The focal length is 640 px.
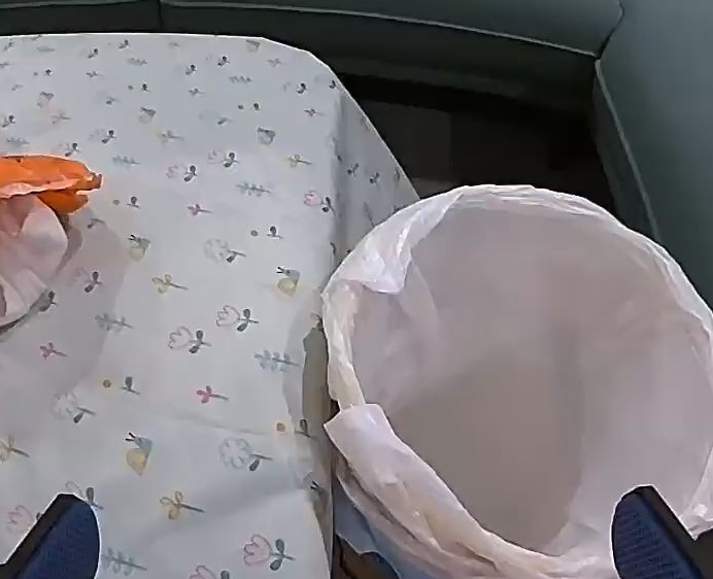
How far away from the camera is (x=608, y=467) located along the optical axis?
45.6 cm

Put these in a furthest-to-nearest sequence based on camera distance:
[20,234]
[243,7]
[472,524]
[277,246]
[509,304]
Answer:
[243,7] → [509,304] → [277,246] → [20,234] → [472,524]

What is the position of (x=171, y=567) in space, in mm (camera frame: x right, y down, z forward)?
(-87, 129, 271)

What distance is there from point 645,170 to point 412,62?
1.326 feet

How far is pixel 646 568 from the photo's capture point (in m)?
0.098

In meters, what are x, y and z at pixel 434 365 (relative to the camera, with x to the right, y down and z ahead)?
(0.063, 0.061, 0.518)

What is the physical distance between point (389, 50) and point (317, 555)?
0.811 meters

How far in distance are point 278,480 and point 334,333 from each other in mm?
80

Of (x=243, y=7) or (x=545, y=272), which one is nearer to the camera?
(x=545, y=272)

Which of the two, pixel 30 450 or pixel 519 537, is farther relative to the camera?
pixel 519 537

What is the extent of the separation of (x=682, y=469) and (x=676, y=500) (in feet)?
0.107

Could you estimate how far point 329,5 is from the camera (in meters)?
0.865

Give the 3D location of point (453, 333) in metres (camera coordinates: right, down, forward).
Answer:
(0.078, 0.035, 0.507)

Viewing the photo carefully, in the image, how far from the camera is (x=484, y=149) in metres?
1.206

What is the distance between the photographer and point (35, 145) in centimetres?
43.5

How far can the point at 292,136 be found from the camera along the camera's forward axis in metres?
0.469

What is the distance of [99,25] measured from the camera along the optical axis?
875 mm

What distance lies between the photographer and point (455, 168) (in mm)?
1165

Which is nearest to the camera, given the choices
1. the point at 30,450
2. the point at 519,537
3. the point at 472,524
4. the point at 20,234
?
the point at 472,524

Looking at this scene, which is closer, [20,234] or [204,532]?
[204,532]

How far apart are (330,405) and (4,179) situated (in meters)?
0.217

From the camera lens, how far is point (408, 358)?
493mm

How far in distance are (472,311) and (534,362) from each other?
7.1 centimetres
